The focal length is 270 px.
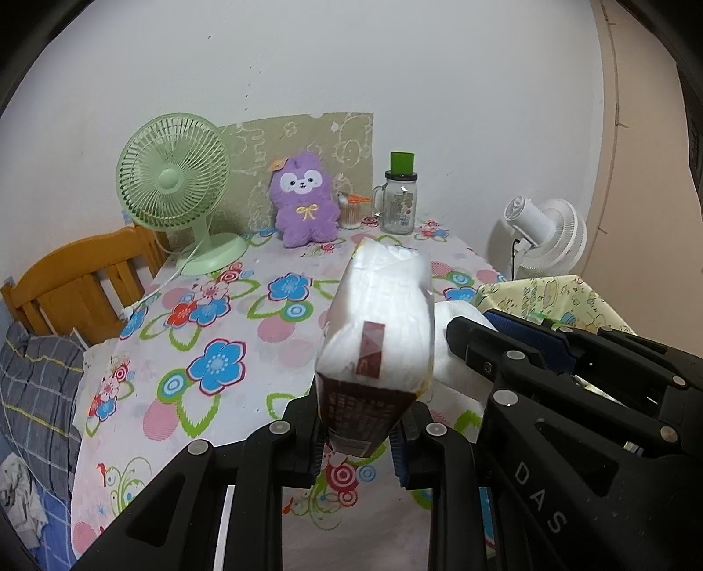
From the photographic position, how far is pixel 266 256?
530 millimetres

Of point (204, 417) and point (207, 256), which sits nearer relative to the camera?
point (204, 417)

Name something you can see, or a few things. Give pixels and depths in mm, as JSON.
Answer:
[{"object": "tissue pack", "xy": [378, 325], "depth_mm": 60}]

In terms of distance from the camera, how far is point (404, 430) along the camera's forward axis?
7.6 cm

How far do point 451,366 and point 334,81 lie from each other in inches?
26.02

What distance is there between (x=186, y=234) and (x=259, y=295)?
378 mm

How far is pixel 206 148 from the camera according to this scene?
33.6 cm

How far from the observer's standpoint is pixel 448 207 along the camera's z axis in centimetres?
74.5

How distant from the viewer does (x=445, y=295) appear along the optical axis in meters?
0.413

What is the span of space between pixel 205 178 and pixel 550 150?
1.079 m

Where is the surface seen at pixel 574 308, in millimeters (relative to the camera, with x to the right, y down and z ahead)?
(310, 2, 289)

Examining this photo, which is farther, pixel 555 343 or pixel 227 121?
pixel 227 121

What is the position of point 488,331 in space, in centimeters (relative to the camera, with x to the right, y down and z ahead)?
(5.4, 1.0, 9.9)

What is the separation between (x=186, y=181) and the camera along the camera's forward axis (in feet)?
1.133

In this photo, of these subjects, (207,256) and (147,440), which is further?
(207,256)

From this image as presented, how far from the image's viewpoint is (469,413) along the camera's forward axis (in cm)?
25.0

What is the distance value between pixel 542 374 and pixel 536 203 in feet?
3.464

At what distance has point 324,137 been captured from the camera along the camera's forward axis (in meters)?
0.553
